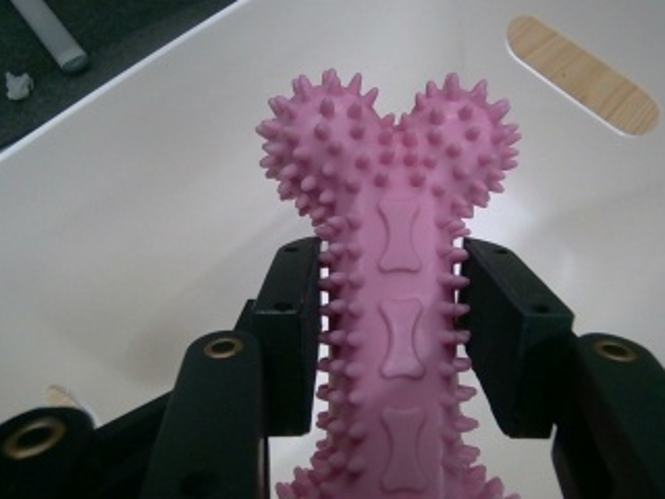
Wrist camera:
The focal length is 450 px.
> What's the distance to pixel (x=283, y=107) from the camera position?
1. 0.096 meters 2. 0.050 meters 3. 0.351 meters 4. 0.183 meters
1
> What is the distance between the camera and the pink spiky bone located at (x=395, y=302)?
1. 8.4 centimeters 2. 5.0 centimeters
1
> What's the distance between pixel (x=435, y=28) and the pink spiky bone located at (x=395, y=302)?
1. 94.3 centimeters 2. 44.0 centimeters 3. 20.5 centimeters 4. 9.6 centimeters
3
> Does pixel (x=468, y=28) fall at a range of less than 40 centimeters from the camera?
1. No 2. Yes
2
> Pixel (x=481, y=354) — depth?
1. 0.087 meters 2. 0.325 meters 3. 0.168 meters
1
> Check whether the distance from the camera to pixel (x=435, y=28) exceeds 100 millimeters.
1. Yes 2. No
1
